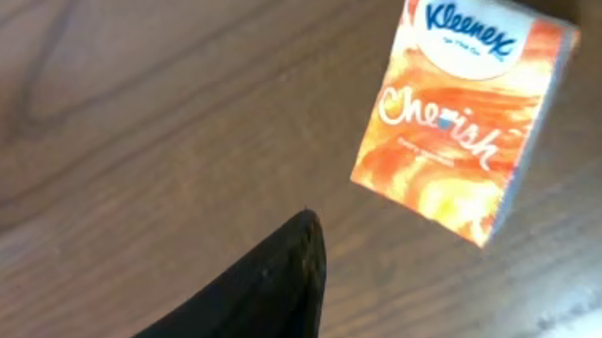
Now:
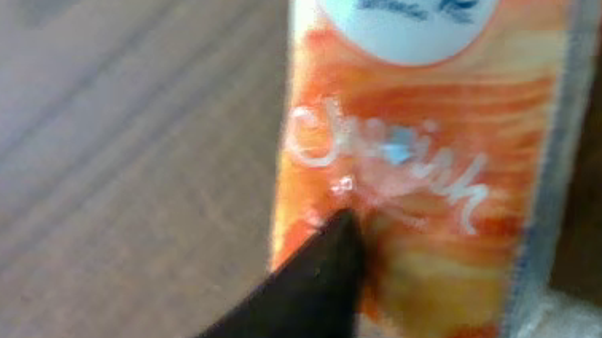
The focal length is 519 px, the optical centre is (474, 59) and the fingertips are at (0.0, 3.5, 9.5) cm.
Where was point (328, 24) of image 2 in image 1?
[420, 47]
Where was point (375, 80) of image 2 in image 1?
[440, 82]
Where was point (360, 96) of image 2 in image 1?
[428, 89]
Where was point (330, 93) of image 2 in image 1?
[410, 84]
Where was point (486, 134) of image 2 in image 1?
[500, 119]
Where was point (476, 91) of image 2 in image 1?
[498, 96]
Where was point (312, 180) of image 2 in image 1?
[388, 130]
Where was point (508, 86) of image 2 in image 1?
[517, 97]
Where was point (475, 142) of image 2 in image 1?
[493, 123]
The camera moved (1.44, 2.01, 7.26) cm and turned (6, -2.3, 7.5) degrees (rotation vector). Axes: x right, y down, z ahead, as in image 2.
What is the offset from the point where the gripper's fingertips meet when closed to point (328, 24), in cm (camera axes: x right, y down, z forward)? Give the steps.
Match in image 1: (420, 47)
Lens distortion: small
Corrected for the turn = (420, 47) rotated by (-6, 2.3, -7.5) degrees = (443, 107)
Parallax in x = 443 - 328 = 115 px
Pixels from centre = 443 - 474 = -31 px
Depth = (focal length × move right - pixels from centre × move ahead) / parallax = (519 × 1.44 - (-31) × 7.26) / 115 = (747.36 - (-225.06)) / 115 = 972.42 / 115 = 8.5 cm
Right of the camera = (x - centre x) × depth / focal length = (328 - 474) × 8.5 / 519 = -2.4 cm
Down from the camera = (y - centre y) × depth / focal length = (24 - 59) × 8.5 / 519 = -0.6 cm
From the fingertips = (right, down, depth) - fingertips = (-2.4, -0.6, 8.5) - (0.0, 3.5, 9.5) = (-2.4, -4.1, -1.0) cm
Would closing now pinch that exact spot? no
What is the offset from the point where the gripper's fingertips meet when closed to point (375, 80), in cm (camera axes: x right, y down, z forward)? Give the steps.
Match in image 1: (440, 82)
Lens distortion: small
Corrected for the turn = (440, 82) rotated by (-6, 2.3, -7.5) degrees = (467, 140)
Parallax in x = 467 - 375 = 92 px
Pixels from centre = 467 - 474 = -7 px
Depth = (focal length × move right - pixels from centre × move ahead) / parallax = (519 × 1.44 - (-7) × 7.26) / 92 = (747.36 - (-50.82)) / 92 = 798.18 / 92 = 8.7 cm
Right of the camera = (x - centre x) × depth / focal length = (375 - 474) × 8.7 / 519 = -1.7 cm
Down from the camera = (y - centre y) × depth / focal length = (80 - 59) × 8.7 / 519 = 0.4 cm
From the fingertips = (right, down, depth) - fingertips = (-1.7, 0.4, 8.7) - (0.0, 3.5, 9.5) = (-1.7, -3.1, -0.8) cm
Would closing now pinch that exact spot? no
